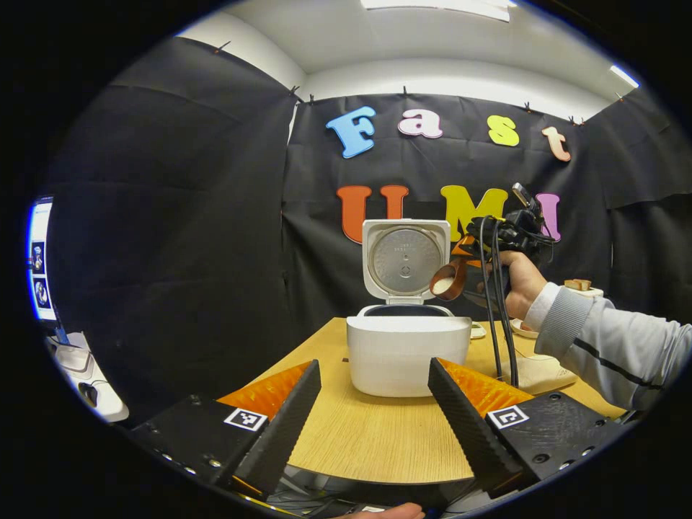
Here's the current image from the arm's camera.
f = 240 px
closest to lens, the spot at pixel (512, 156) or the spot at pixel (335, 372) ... spot at pixel (335, 372)
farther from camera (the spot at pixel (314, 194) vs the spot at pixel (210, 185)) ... spot at pixel (314, 194)
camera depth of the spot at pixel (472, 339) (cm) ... 59
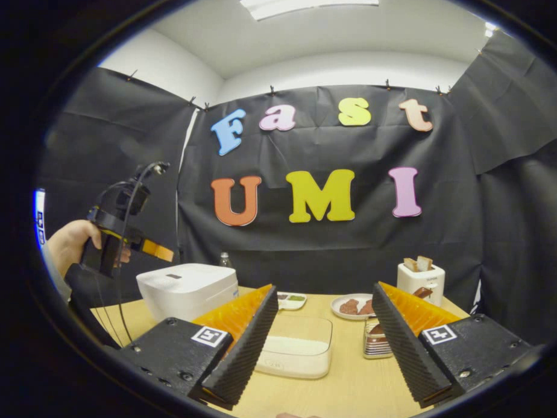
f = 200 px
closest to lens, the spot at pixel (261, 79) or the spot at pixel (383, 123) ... spot at pixel (383, 123)
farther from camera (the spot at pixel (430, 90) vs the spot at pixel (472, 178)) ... spot at pixel (430, 90)
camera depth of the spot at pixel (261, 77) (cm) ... 153
